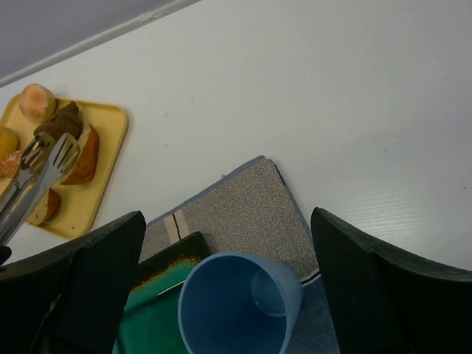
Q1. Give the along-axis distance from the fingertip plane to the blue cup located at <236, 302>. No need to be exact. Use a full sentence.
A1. In the pointing direction, the distance still to close between the jaws and the blue cup located at <236, 302> is 1 centimetre.

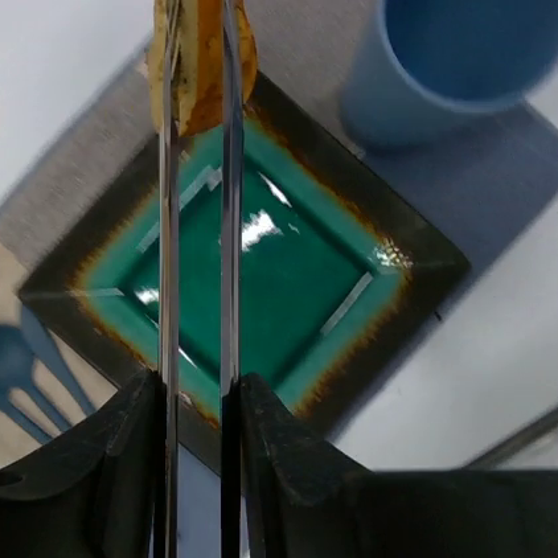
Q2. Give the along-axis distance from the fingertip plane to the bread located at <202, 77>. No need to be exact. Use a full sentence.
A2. In the pointing direction, the distance still to close between the jaws and the bread located at <202, 77> is 10 centimetres.

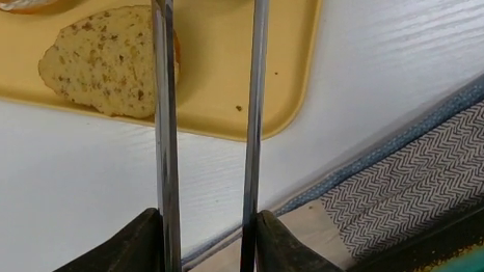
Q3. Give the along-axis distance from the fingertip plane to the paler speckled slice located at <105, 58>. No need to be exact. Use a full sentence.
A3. In the pointing direction, the distance still to close between the jaws and the paler speckled slice located at <105, 58> is 12 centimetres.

